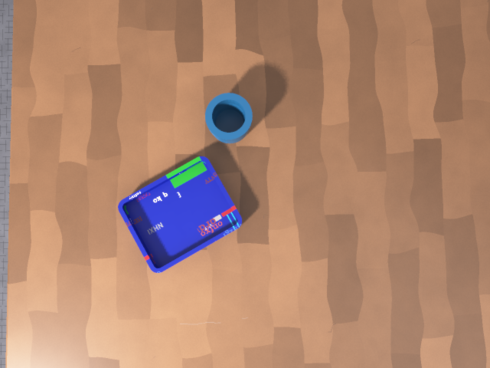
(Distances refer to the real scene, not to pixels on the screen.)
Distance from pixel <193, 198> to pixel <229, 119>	2.5 in
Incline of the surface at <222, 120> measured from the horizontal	0 deg
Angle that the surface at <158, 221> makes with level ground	0 deg
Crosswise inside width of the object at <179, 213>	2.1 in
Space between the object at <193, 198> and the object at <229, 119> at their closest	0.6 in
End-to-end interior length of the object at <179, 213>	2.6 in
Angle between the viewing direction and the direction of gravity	5 deg
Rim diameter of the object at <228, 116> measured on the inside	0.9 in
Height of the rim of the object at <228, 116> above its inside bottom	0.8 in
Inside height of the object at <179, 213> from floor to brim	0.3 in
